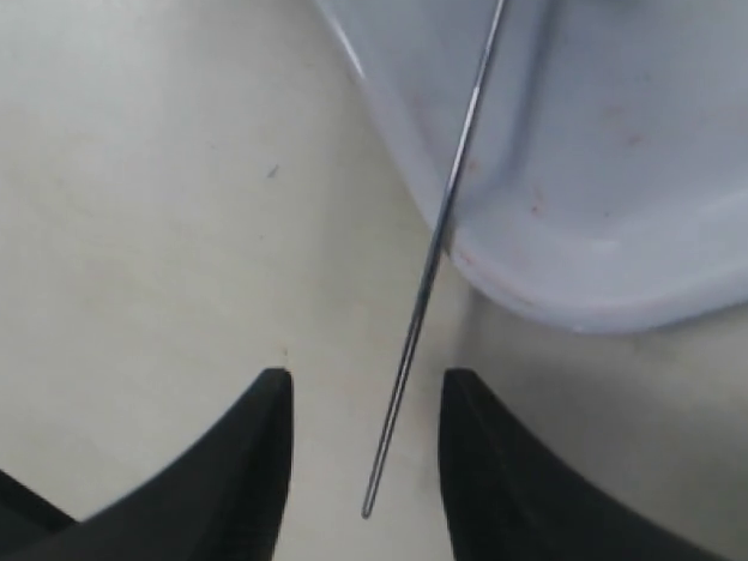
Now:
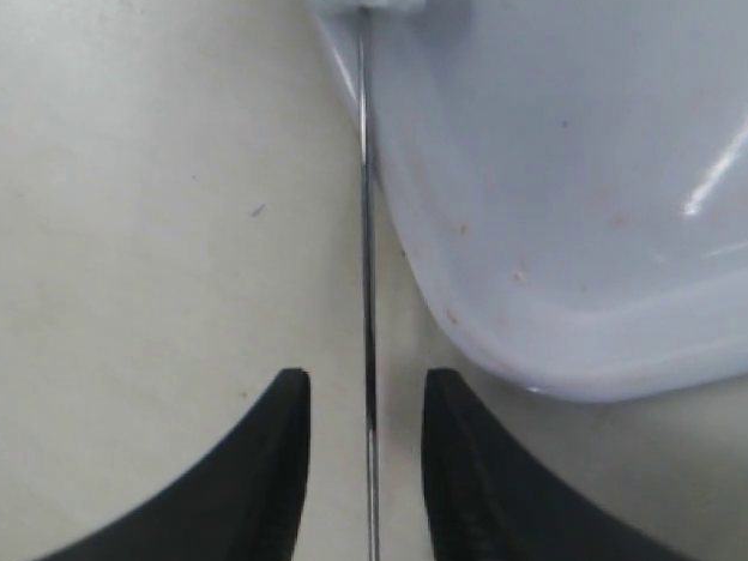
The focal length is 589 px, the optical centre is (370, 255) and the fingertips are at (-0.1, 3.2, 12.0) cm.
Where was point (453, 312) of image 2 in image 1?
[467, 253]
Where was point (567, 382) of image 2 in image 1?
[591, 314]
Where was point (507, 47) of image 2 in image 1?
out of view
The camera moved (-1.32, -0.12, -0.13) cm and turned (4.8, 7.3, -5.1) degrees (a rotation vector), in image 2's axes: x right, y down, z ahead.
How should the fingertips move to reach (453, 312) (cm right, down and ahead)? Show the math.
Same point in image 1: (467, 253)
Lens distortion: small
Corrected for the turn = (467, 253) rotated by (-4.8, -7.3, 5.1) degrees = (389, 307)
Parallax in x = 389 - 453 = -64 px
Pixels from centre = 389 - 370 = 19 px
Depth = (focal length * move right - pixels from centre * move ahead) / parallax = (589 * (-1.32) - 19 * (-0.13)) / (-64) = (-777.48 - (-2.47)) / (-64) = -775.01 / (-64) = 12.1 cm
Right of the camera = (x - centre x) * depth / focal length = (453 - 370) * 12.1 / 589 = 1.7 cm
Down from the camera = (y - centre y) * depth / focal length = (312 - 255) * 12.1 / 589 = 1.2 cm
Offset = (right, down, depth) - fingertips = (1.7, 1.2, 12.1) - (-0.1, 3.2, 12.0) = (1.8, -2.0, 0.1) cm
Between the fingers? no
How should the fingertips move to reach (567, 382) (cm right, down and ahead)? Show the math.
Same point in image 1: (591, 314)
Lens distortion: small
Corrected for the turn = (591, 314) rotated by (-4.8, -7.3, 5.1) degrees = (503, 377)
Parallax in x = 503 - 567 = -64 px
Pixels from centre = 503 - 370 = 133 px
Depth = (focal length * move right - pixels from centre * move ahead) / parallax = (589 * (-1.32) - 133 * (-0.13)) / (-64) = (-777.48 - (-17.29)) / (-64) = -760.19 / (-64) = 11.9 cm
Right of the camera = (x - centre x) * depth / focal length = (567 - 370) * 11.9 / 589 = 4.0 cm
Down from the camera = (y - centre y) * depth / focal length = (382 - 255) * 11.9 / 589 = 2.6 cm
Offset = (right, down, depth) - fingertips = (4.0, 2.6, 11.9) - (-0.1, 3.2, 12.0) = (4.1, -0.6, -0.1) cm
Between the fingers? maybe
